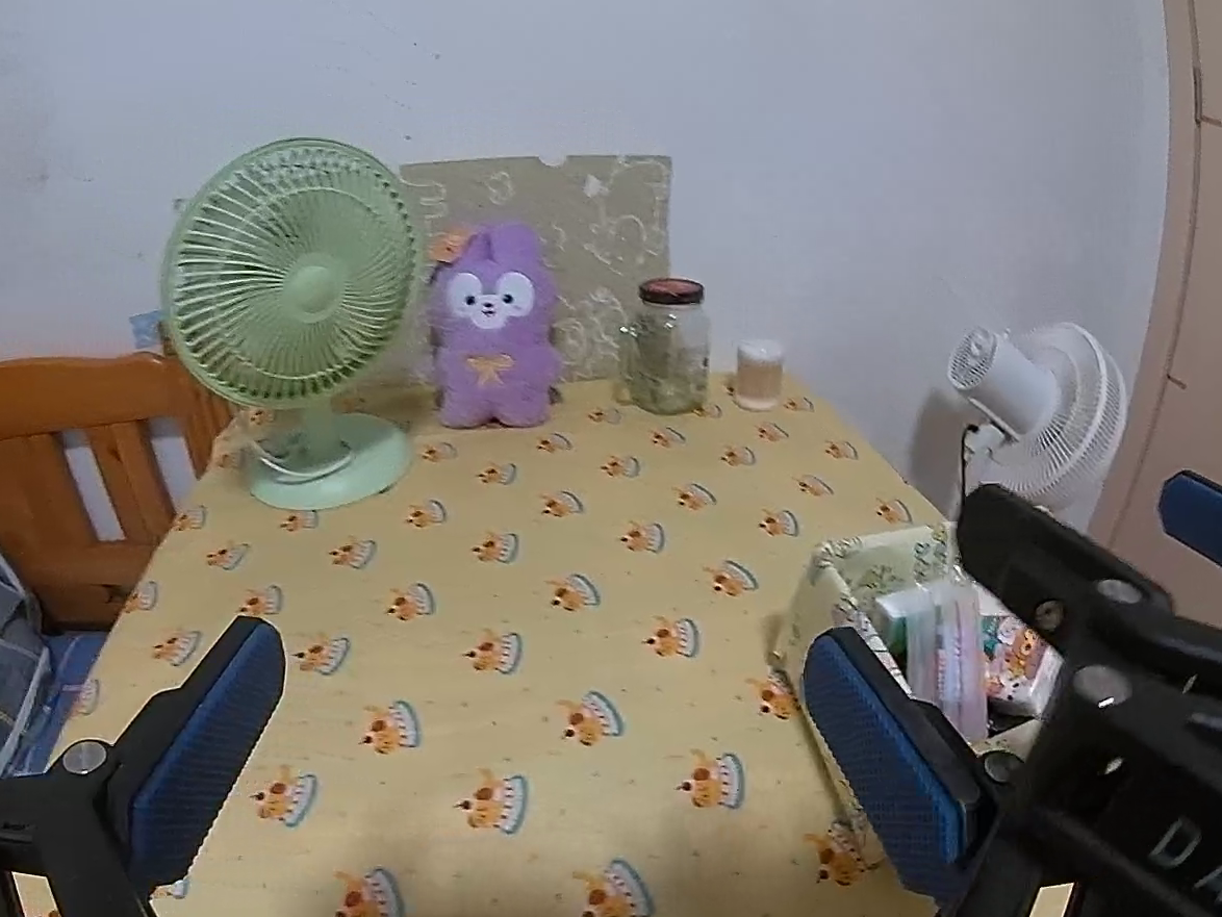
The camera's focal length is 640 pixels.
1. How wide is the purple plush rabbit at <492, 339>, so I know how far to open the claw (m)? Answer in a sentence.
The true width of the purple plush rabbit at <492, 339> is 0.131 m.
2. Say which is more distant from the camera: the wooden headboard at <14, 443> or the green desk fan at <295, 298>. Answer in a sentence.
Comparing the green desk fan at <295, 298> and the wooden headboard at <14, 443>, the more distant object is the wooden headboard.
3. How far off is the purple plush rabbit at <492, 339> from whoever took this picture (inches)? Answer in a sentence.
The camera is separated from the purple plush rabbit at <492, 339> by 25.8 in.
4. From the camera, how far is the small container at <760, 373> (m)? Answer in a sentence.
From where the picture was taken, the small container at <760, 373> is about 0.690 m away.
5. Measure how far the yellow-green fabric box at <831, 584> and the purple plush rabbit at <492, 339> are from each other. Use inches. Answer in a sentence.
distance from the yellow-green fabric box at <831, 584> to the purple plush rabbit at <492, 339> is roughly 17.5 in
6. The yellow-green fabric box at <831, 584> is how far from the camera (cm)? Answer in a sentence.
The yellow-green fabric box at <831, 584> sits 29.6 cm from the camera.
